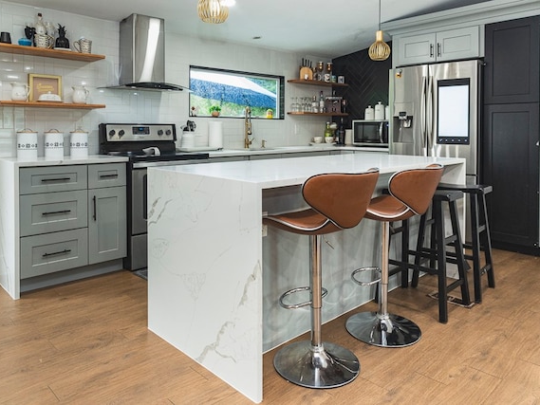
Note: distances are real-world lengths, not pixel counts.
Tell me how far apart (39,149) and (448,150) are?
3.73 m

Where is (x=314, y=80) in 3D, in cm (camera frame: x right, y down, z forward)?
(57, -158, 589)

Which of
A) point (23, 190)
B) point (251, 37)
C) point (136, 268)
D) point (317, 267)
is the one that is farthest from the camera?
point (251, 37)

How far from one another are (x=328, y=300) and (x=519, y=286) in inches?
61.0

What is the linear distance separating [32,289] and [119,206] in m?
0.86

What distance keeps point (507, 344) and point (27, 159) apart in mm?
3309

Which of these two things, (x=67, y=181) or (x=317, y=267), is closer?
(x=317, y=267)

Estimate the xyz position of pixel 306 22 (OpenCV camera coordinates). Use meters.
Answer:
(0.36, -1.82, 4.60)

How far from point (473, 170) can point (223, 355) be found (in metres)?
3.27

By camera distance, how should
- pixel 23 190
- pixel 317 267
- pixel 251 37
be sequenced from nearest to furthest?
pixel 317 267
pixel 23 190
pixel 251 37

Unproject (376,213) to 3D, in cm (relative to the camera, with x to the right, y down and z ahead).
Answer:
(55, 6, 237)

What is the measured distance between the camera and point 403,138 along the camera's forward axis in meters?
4.85

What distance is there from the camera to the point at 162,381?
6.67 feet

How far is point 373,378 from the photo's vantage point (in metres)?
2.05

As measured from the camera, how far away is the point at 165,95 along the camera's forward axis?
4649mm

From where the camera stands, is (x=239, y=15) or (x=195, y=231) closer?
(x=195, y=231)

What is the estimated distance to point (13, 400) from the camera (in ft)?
6.15

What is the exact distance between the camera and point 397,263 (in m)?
2.91

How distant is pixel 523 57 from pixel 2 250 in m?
4.56

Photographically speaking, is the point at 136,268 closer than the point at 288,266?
No

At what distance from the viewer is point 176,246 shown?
2.33 metres

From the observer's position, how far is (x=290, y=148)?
5498 mm

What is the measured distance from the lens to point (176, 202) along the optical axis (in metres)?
2.30
